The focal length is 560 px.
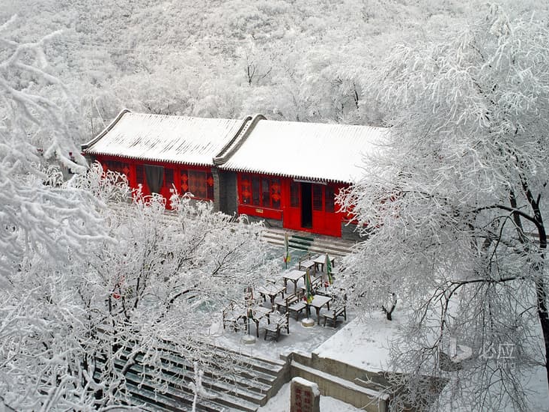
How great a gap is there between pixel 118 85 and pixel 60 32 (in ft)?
115

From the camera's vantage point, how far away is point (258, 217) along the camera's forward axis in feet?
63.1

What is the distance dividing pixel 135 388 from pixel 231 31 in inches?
1575

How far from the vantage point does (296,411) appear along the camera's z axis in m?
9.98

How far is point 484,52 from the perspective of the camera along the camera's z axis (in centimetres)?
981

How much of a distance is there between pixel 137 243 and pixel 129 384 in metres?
2.82

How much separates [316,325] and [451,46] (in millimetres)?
6648

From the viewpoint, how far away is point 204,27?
48.2 m

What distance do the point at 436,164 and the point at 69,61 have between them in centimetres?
3936

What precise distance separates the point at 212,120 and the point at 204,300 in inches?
508

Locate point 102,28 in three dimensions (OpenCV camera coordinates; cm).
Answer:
(-1498, -1547, 4860)

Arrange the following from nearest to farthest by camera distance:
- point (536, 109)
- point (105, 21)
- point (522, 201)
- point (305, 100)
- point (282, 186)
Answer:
point (536, 109), point (522, 201), point (282, 186), point (305, 100), point (105, 21)

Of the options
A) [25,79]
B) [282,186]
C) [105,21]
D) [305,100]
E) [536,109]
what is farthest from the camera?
[105,21]

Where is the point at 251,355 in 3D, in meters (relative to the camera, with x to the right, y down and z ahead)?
(-0.47, 3.04, 11.41)

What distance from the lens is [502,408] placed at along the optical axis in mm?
9251

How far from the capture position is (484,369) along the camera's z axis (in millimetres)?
7984

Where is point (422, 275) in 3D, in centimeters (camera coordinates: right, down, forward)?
(231, 108, 883)

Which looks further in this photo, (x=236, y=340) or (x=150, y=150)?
(x=150, y=150)

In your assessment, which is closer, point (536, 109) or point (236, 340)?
point (536, 109)

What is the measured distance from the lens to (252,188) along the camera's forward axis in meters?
19.2

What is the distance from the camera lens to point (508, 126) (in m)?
8.59

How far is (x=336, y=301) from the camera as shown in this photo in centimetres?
1314

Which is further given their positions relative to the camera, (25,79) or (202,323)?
(202,323)
